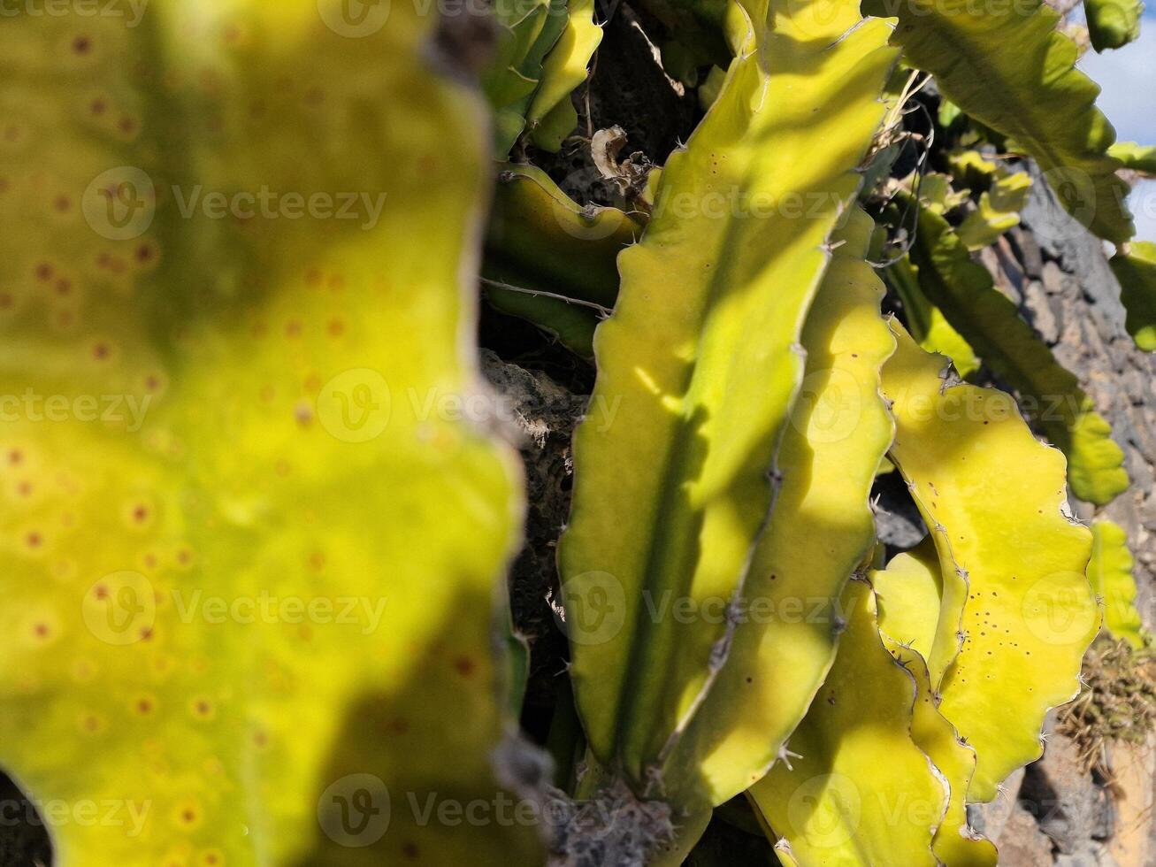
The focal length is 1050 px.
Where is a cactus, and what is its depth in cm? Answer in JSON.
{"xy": [805, 533], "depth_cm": 43.7}
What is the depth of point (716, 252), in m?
0.47
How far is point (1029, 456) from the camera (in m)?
0.54
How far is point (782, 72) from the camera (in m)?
0.50
